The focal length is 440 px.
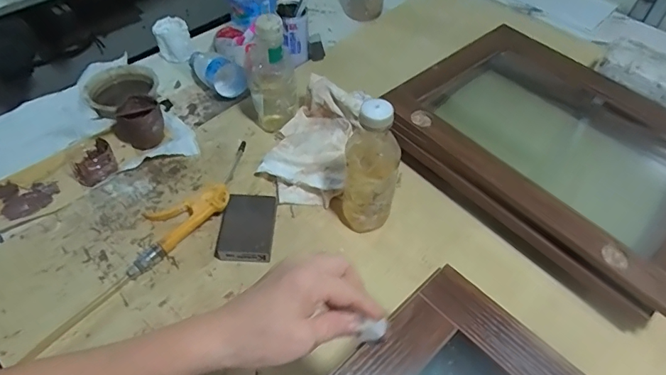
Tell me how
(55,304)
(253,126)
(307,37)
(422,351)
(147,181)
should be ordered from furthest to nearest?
1. (307,37)
2. (253,126)
3. (147,181)
4. (55,304)
5. (422,351)

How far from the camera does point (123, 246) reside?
2.059ft

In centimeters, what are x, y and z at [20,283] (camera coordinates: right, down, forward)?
(-41.1, 12.5, 58.3)

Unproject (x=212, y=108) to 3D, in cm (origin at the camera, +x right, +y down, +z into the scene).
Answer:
(-22.5, -14.8, 83.2)

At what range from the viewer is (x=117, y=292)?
1.910 feet

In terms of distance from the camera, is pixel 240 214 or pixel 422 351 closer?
pixel 422 351

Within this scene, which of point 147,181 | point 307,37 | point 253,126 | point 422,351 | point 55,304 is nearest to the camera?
point 422,351

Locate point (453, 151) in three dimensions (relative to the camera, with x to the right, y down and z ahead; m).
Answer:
(0.177, -0.053, 0.655)

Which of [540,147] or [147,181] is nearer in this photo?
[147,181]

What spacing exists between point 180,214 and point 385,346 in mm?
401

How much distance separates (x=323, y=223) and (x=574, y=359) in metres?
0.374

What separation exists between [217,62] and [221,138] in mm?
145

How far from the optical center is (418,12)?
92.7cm

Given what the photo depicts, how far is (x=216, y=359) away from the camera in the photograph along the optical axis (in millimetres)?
313

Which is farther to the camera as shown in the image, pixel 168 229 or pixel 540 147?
pixel 540 147

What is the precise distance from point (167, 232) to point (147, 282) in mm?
74

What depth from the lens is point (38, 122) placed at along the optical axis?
772 mm

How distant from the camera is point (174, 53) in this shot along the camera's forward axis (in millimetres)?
908

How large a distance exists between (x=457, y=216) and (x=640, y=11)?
2.651ft

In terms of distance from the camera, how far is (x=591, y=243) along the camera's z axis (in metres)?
0.559

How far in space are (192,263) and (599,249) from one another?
1.747 feet

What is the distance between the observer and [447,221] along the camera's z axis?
69.1 cm

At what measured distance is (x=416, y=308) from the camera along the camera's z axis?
0.393 metres
